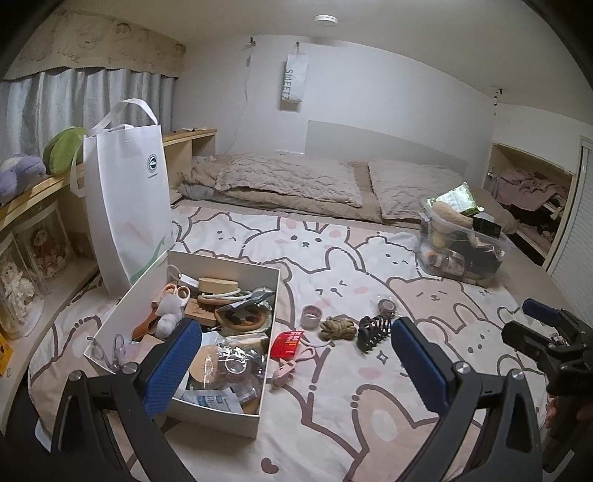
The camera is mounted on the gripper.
1. Say the depth of pixel [174, 214].
A. 16.6 inches
B. 31.7 inches
B
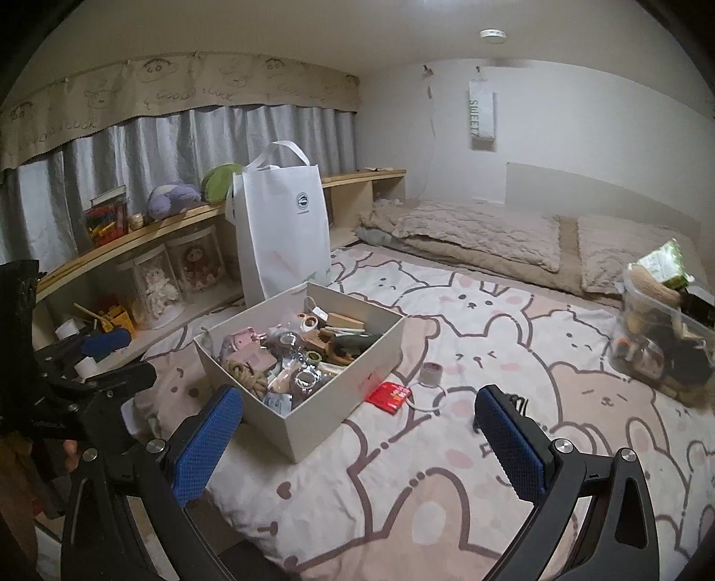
2. Say the depth of pixel [463, 420].
A. 10.4 inches
B. 40.4 inches
C. 16.3 inches
D. 25.7 inches
C
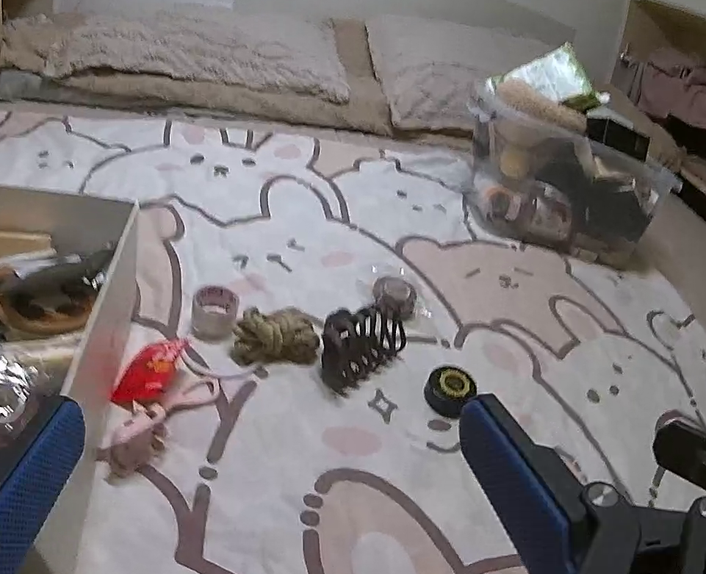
3. Say the depth of pixel [213, 12].
A. 69.4 inches
B. 37.6 inches
B
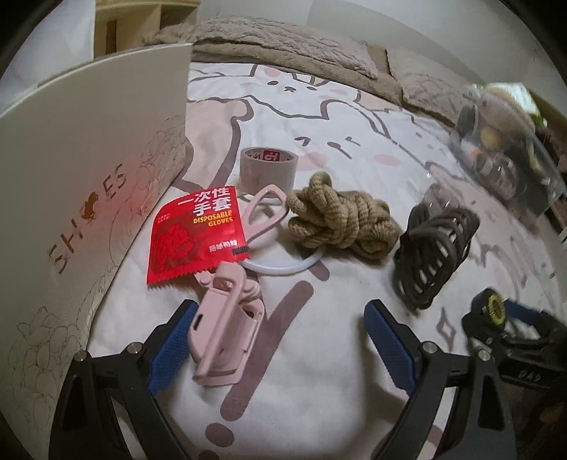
4. Say the depth of pixel [133, 124].
A. 3.3 inches
B. 5.4 inches
A
